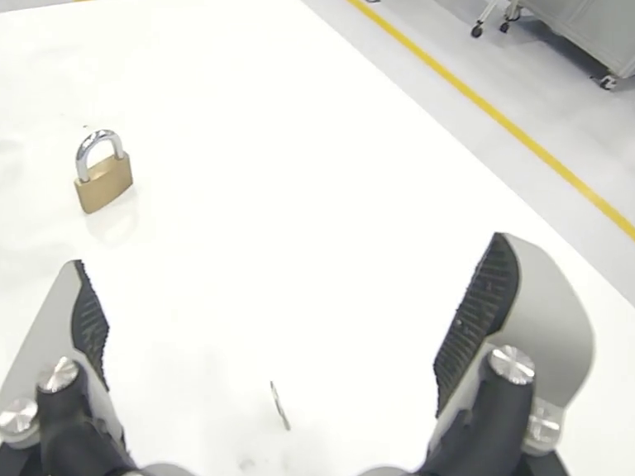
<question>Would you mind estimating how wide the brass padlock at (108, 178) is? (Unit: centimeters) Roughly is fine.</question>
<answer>I'd say 4cm.</answer>
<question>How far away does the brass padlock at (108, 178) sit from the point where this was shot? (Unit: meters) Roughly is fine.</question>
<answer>Estimated at 0.29m.</answer>
